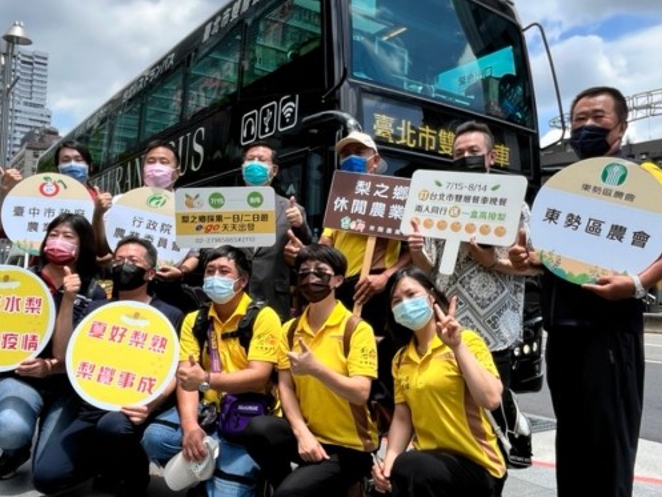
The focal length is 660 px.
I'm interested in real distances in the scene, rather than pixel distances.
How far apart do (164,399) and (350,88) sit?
105 inches

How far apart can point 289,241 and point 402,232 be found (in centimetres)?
87

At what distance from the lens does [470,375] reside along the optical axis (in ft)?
8.77

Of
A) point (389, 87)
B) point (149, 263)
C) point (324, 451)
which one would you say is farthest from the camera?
point (389, 87)

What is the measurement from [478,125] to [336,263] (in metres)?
1.06

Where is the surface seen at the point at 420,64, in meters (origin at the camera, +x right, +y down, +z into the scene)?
(0.72, -1.49, 5.38)

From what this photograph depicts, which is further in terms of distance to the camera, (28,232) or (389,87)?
(389,87)

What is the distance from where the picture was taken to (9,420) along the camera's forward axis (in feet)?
11.3

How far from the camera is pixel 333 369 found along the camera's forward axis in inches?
120

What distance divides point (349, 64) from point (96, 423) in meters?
3.06

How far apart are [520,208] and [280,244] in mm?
1483

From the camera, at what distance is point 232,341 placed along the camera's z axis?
3323 millimetres

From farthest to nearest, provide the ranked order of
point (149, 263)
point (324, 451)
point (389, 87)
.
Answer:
point (389, 87)
point (149, 263)
point (324, 451)

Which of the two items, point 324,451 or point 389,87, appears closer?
point 324,451

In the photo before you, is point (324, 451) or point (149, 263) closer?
point (324, 451)

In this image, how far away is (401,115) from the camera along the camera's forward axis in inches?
201

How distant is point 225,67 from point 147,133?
2302 mm

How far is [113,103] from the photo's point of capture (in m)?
9.87

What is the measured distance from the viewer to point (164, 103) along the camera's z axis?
7.84 metres

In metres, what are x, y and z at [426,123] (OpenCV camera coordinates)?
(0.76, -0.99, 5.27)

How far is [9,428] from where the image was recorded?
3437mm

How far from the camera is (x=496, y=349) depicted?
3.35 m

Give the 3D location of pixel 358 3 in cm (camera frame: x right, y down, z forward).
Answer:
(21, -191, 517)
